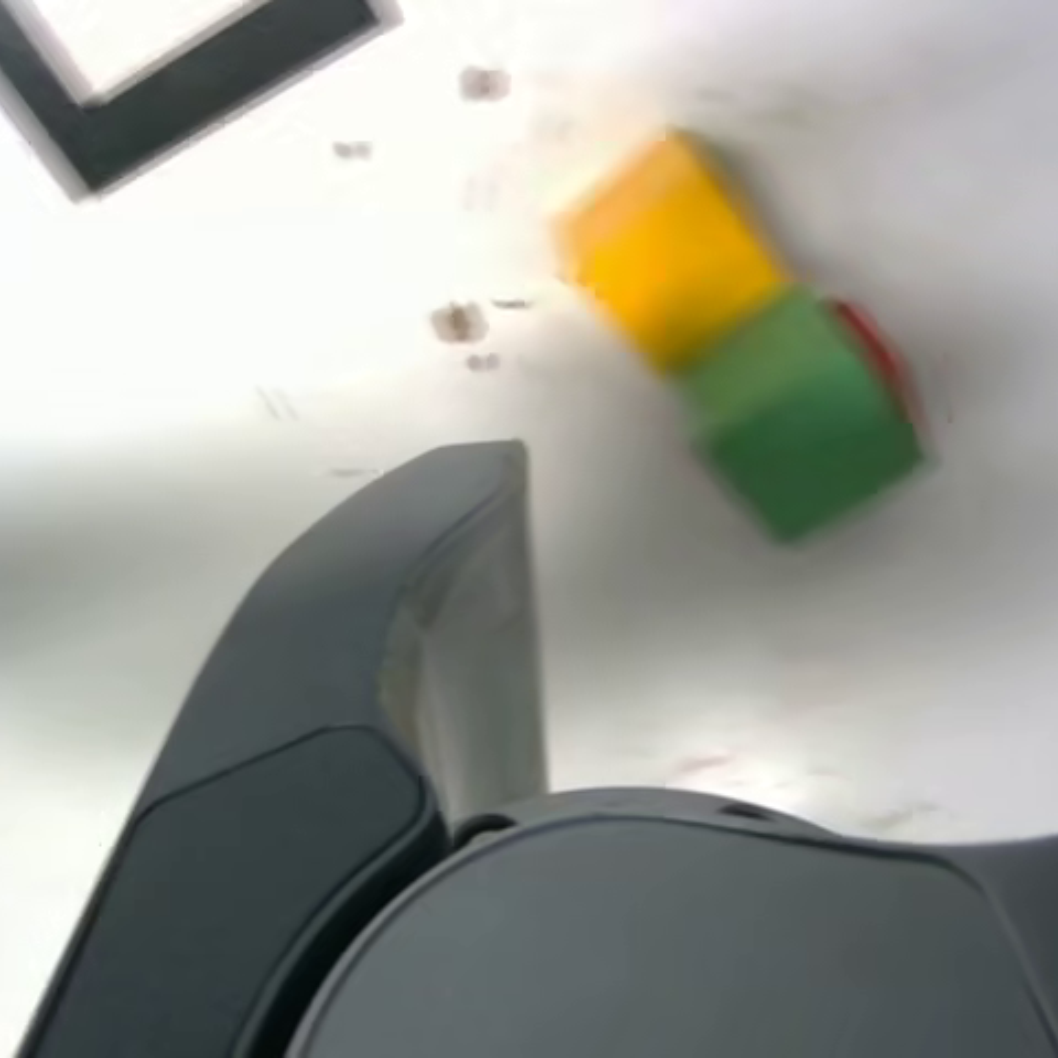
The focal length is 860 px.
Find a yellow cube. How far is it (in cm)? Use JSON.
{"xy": [660, 243], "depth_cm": 20.5}
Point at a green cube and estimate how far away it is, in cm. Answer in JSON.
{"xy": [805, 430], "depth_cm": 19.3}
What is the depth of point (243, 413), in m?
0.27
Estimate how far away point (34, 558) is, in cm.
30.6
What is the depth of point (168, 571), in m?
0.31
